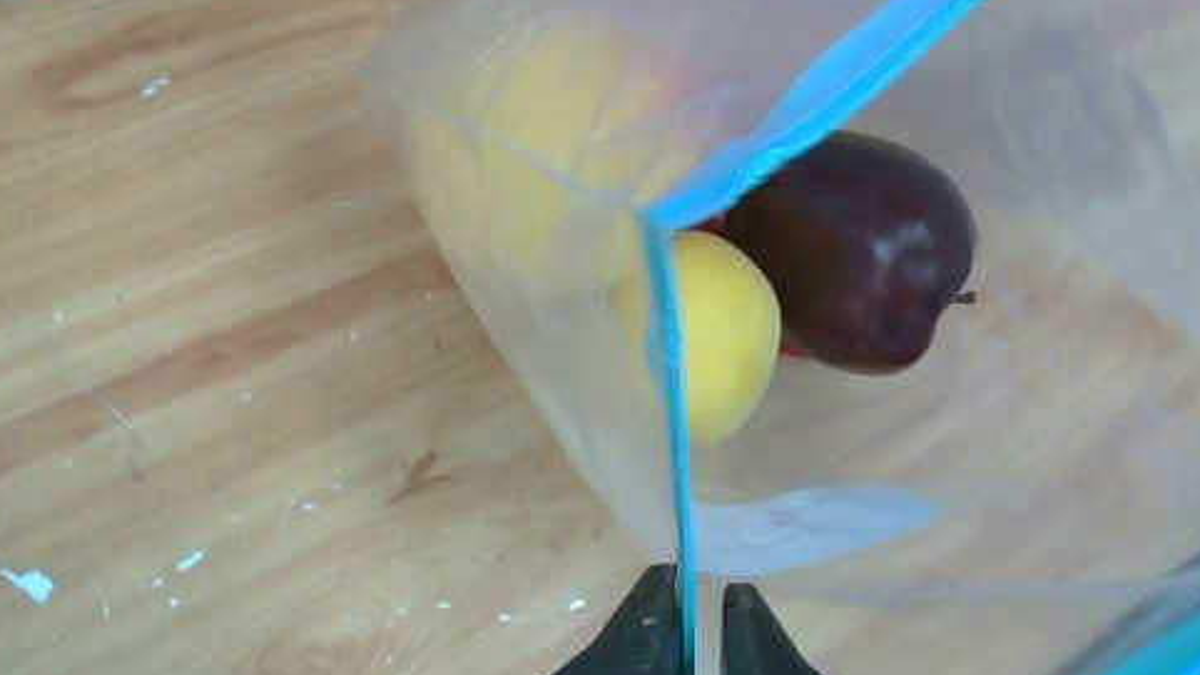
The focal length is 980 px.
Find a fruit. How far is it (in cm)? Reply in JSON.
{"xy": [857, 230], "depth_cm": 29.0}
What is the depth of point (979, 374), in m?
0.432
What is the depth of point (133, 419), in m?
0.297
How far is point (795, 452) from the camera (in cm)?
39.0
